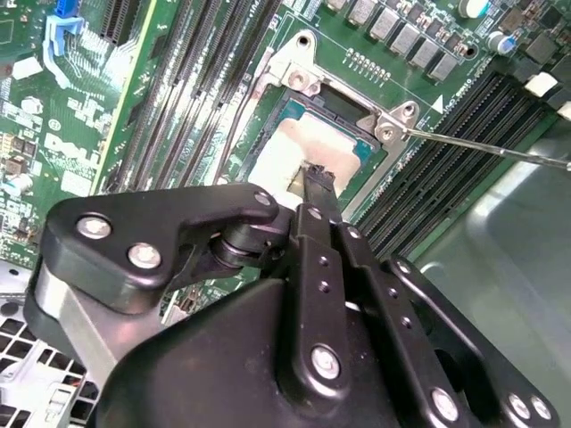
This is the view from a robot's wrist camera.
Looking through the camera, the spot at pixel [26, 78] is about 15.1 cm away.
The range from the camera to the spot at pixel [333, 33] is 14.1 cm.
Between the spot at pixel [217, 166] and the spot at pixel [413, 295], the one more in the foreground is the spot at pixel [413, 295].
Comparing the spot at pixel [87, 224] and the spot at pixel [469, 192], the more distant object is the spot at pixel [469, 192].
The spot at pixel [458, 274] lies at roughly 18.0 cm from the camera.
